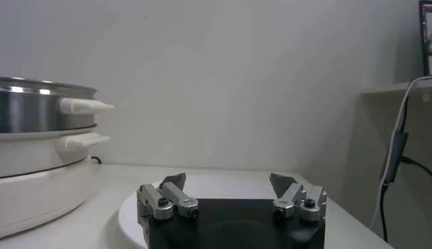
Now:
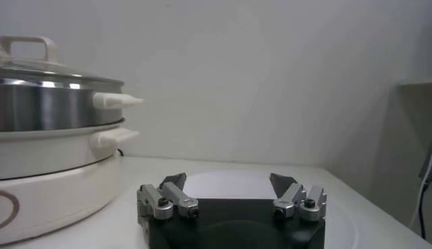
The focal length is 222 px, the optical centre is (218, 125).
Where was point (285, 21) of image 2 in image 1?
[258, 35]
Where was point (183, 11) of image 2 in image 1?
[161, 24]
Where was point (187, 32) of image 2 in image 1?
[166, 43]
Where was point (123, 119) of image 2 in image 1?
[95, 125]
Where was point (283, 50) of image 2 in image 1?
[257, 61]
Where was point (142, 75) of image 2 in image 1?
[121, 84]
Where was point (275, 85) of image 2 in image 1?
[250, 94]
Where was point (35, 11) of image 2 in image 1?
[15, 22]
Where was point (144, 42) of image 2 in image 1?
[124, 52]
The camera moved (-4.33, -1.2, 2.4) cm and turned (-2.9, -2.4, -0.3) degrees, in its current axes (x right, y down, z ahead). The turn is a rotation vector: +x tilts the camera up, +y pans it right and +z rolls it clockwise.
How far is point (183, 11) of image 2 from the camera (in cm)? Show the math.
In image 1: (161, 24)
Lens distortion: small
With the camera's turn undone = (161, 24) rotated by (2.9, 2.4, 0.3) degrees = (170, 11)
Disparity in x = 170 - 183 = -13 px
Pixels from centre = 170 - 218 = -48 px
Depth = (focal length · move right - pixels from centre · move ahead) / disparity = (222 · (-4.33) - (-48) · 2.4) / (-13) = (-961.26 - (-115.2)) / (-13) = -846.06 / (-13) = 65.1 cm
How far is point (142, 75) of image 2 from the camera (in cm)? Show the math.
In image 1: (121, 84)
Lens distortion: small
With the camera's turn undone = (121, 84) rotated by (2.9, 2.4, 0.3) degrees = (131, 73)
Disparity in x = 131 - 142 = -11 px
Pixels from centre = 131 - 218 = -87 px
Depth = (focal length · move right - pixels from centre · move ahead) / disparity = (222 · (-4.33) - (-87) · 2.4) / (-11) = (-961.26 - (-208.8)) / (-11) = -752.46 / (-11) = 68.4 cm
